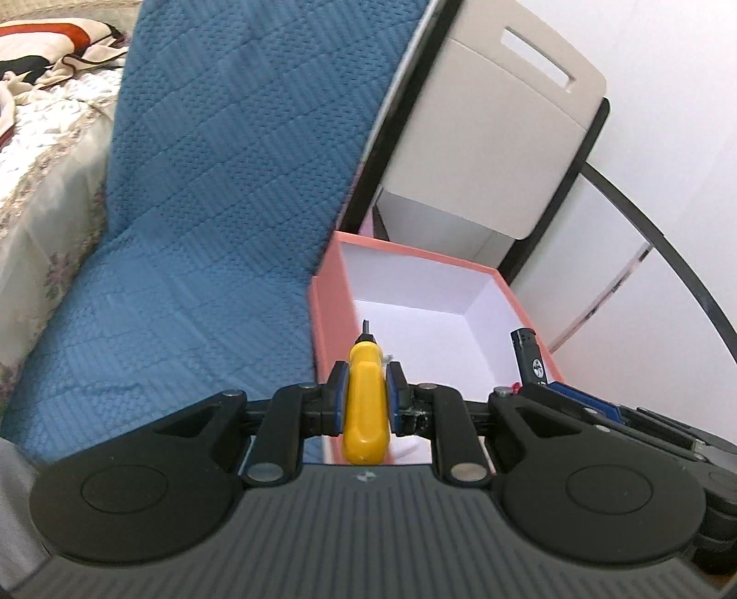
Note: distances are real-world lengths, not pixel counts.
The spot at (x=503, y=463) is how far from the spot at (x=122, y=199)? No need to be exact. Answer: about 22 in
What's the distance from my viewpoint to the yellow screwdriver @ (x=365, y=406)? No need to be exact. Answer: about 4 in
When you look at this picture and think about how far things are from the camera, which would you say is nearer, the spot at (x=122, y=199) or the spot at (x=469, y=361)? Answer: the spot at (x=122, y=199)
please estimate depth for the pink box @ (x=328, y=295)
No need to be exact. Answer: about 18 in
Tell me the distance from the viewpoint to the spot at (x=583, y=310). No need to be exact. Answer: about 21 in
Next: the spot at (x=86, y=184) or the spot at (x=607, y=321), which is closer to the camera? Answer: the spot at (x=86, y=184)
